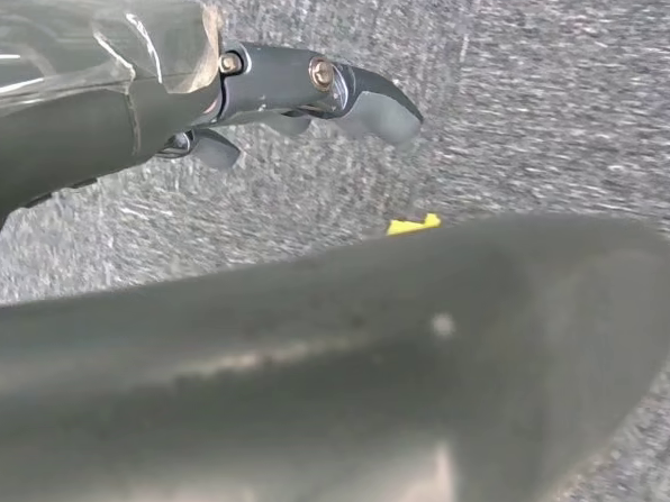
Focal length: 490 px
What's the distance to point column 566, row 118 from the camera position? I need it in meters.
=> It's about 0.334 meters away.
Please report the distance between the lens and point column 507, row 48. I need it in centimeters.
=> Maybe 34.1 centimeters.
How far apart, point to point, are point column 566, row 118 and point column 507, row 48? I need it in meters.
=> That's roughly 0.062 meters.
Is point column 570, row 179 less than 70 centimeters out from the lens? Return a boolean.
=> true
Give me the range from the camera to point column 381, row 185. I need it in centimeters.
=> The depth is 37.4 centimeters.
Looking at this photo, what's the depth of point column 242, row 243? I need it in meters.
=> Roughly 0.411 meters.
